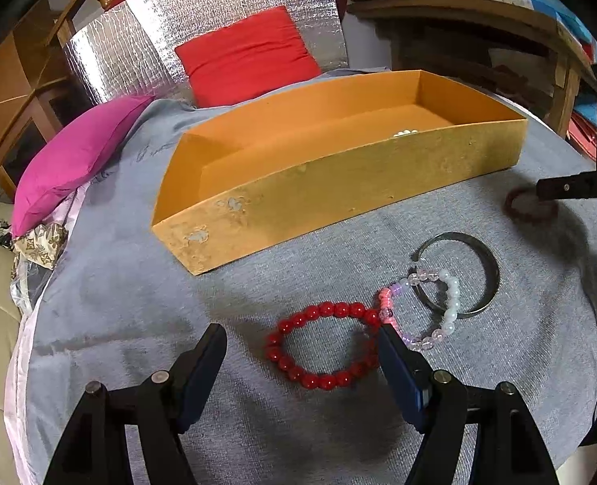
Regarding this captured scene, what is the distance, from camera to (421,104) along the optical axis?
0.316m

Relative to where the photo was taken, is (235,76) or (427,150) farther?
(235,76)

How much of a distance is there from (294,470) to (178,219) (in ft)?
0.555

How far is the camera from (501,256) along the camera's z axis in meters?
0.137

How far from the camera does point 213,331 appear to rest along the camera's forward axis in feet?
0.331

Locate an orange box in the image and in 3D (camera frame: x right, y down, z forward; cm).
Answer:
(299, 195), at (0.1, -3.2, 16.6)

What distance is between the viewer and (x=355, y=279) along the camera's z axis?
0.519 ft

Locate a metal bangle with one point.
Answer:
(481, 280)

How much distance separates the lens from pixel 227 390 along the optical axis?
0.427 ft

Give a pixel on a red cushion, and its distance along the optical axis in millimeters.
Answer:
(247, 54), 610 millimeters

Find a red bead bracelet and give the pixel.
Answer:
(323, 345)

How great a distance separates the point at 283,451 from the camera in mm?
99

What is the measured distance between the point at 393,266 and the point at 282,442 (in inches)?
5.10

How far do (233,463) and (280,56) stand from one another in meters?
0.882

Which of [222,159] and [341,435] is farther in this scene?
[222,159]

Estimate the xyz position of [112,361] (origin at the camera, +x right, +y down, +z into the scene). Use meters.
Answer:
(-0.168, 0.102, 0.156)

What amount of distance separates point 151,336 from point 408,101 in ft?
1.469

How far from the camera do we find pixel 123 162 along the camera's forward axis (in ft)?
1.372

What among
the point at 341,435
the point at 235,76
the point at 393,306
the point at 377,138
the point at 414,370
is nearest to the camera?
the point at 414,370

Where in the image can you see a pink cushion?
(77, 155)

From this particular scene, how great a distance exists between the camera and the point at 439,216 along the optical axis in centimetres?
17.4

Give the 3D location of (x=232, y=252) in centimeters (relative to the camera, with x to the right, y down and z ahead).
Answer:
(-5.1, 0.8, 18.7)
